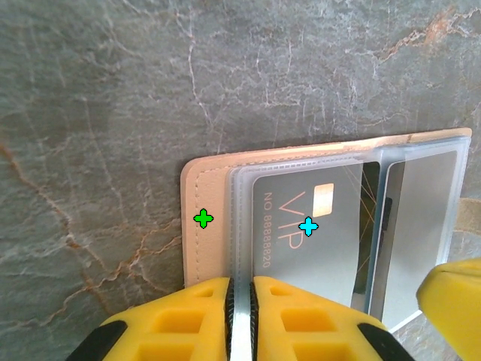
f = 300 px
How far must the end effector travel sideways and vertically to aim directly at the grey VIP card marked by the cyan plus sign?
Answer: right: 2.3 cm, up: 1.5 cm
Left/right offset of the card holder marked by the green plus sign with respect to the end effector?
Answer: left: 1.1 cm
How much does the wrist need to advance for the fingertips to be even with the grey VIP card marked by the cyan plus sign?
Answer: 1.5 cm
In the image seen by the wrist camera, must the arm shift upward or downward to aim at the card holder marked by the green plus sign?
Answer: up
